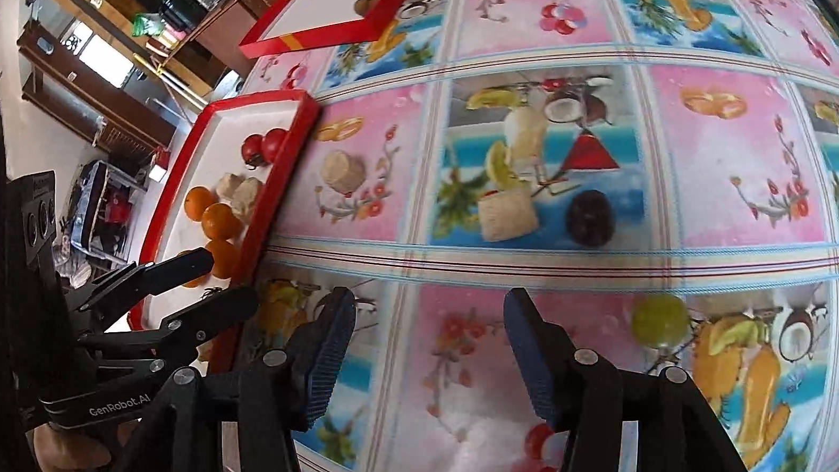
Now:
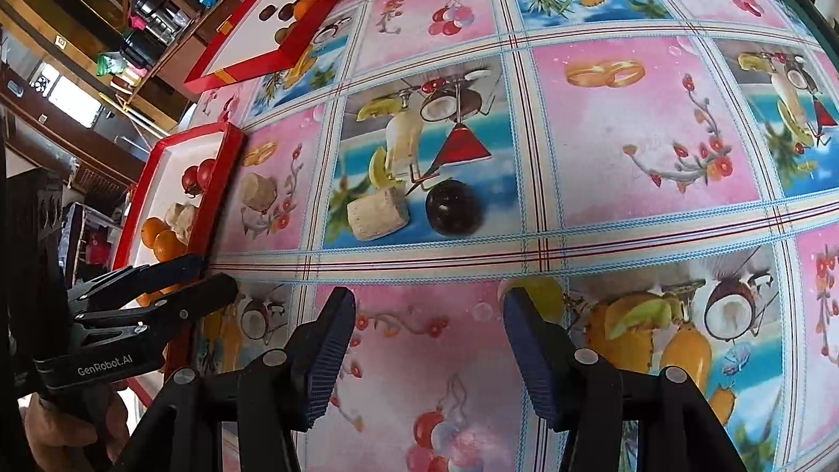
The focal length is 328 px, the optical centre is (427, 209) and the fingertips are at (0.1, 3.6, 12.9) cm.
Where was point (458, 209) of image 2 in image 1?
[602, 220]
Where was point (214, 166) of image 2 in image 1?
[287, 137]
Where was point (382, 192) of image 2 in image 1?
[517, 192]
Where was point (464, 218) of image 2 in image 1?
[606, 230]
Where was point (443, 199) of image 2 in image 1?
[590, 207]
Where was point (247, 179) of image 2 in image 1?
[334, 156]
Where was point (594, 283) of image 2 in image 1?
[704, 303]
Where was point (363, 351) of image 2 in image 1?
[476, 360]
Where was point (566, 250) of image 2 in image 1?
[684, 270]
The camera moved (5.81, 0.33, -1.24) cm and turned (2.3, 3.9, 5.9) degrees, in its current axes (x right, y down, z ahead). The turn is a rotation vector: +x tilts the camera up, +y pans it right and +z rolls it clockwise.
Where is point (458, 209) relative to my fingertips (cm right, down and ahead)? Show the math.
In image 1: (602, 220)
Lens distortion: too large to triangulate
Estimated depth ≈ 15.2 cm
Right of the camera = (x − centre x) × depth / focal length = (458 − 427) × 15.2 / 328 = 1.4 cm
Down from the camera = (y − centre y) × depth / focal length = (209 − 209) × 15.2 / 328 = 0.0 cm
From the fingertips = (right, down, depth) − fingertips = (1.4, 0.0, 15.2) − (0.1, 3.6, 12.9) = (1.3, -3.6, 2.3) cm
Would closing now pinch that exact spot? no
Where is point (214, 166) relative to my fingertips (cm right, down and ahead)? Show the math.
In image 1: (287, 137)
Lens distortion: too large to triangulate
Estimated depth ≈ 25.1 cm
Right of the camera ≈ -19.3 cm
Down from the camera ≈ -4.0 cm
From the fingertips = (right, down, depth) − fingertips = (-19.3, -4.0, 25.1) − (0.1, 3.6, 12.9) = (-19.4, -7.6, 12.2) cm
Would closing now pinch that exact spot? no
